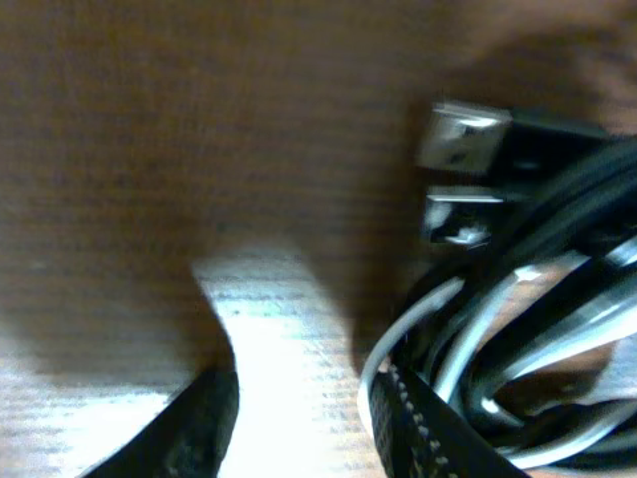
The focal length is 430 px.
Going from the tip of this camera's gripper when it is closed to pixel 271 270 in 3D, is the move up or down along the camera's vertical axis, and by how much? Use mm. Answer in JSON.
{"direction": "up", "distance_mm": 28}

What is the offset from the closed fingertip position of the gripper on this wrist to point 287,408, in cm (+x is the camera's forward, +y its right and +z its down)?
(0.8, -0.3, 0.7)

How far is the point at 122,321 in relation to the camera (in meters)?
0.082

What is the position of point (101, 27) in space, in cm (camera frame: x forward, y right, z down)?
(6.3, -3.3, -3.2)

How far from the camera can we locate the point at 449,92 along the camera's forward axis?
0.271 ft

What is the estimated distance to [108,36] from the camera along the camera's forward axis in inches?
2.51

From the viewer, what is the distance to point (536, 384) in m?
0.115

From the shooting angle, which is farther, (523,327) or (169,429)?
(523,327)

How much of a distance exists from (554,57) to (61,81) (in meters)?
0.089

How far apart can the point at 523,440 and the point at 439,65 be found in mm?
88

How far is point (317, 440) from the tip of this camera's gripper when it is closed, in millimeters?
24

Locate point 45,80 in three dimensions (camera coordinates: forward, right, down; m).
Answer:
(0.064, -0.041, -0.024)

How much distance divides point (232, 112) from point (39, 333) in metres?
0.055

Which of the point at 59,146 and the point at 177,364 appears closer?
the point at 59,146

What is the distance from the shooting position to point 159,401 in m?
0.092

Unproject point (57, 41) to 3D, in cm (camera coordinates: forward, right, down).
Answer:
(6.2, -3.9, -2.9)

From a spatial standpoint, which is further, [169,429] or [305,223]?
[305,223]

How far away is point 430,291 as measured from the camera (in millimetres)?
91

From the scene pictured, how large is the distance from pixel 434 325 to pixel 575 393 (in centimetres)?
6.2

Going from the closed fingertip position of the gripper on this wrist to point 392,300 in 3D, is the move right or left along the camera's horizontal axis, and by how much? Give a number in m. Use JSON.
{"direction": "right", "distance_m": 0.021}

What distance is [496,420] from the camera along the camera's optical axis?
4.02 inches

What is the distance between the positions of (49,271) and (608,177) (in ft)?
0.332

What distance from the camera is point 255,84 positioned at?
0.072 m

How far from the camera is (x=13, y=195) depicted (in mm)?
68
